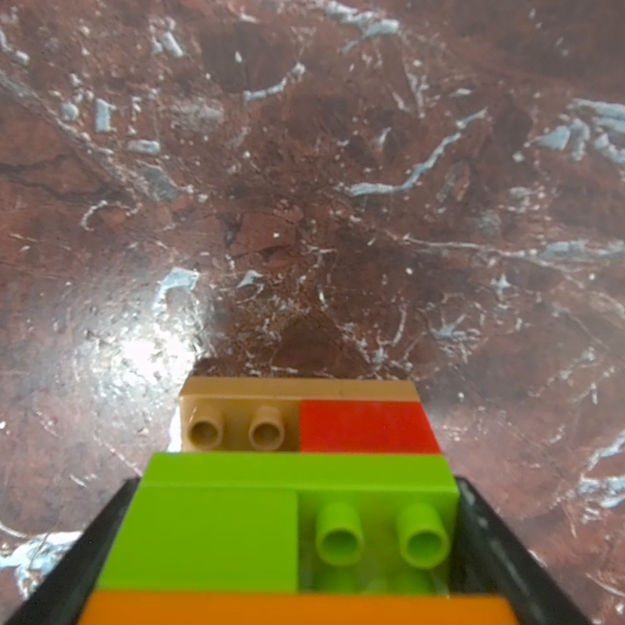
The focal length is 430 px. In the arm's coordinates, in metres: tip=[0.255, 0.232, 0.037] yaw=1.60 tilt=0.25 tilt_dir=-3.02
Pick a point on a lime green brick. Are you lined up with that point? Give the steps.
Lime green brick: at (198, 538)
Going straight down, the gripper lands at: (295, 499)
Offset right in the picture ≈ -0.017 m
Offset up in the picture ≈ 0.008 m, ignoring height (the point only appears below the landing spot because of the viewpoint)
Picture right, in the arm's axes = (cos(yaw), sin(yaw)) = (cos(1.60), sin(1.60)) = (-0.029, 1.000)
Picture up, in the arm's axes = (-sin(yaw), cos(yaw)) = (-1.000, -0.029)
Move = offset right × picture right + offset up × picture up = -0.017 × (-0.029, 1.000) + 0.008 × (-1.000, -0.029) = (-0.008, -0.017) m
New position = tip + move = (0.255, 0.232) + (-0.008, -0.017) = (0.247, 0.215) m
Length of the move = √((-0.008)² + (-0.017)²) = 0.019 m
Lined up (within 0.02 m)? 0.019 < 0.02, so yes
